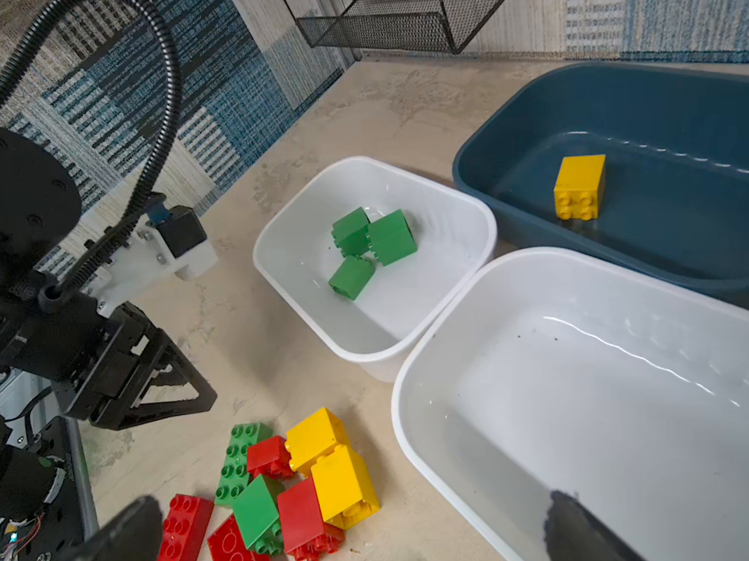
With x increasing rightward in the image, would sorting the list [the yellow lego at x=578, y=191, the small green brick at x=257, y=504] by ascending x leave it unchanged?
no
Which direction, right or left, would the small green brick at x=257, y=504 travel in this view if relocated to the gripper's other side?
right
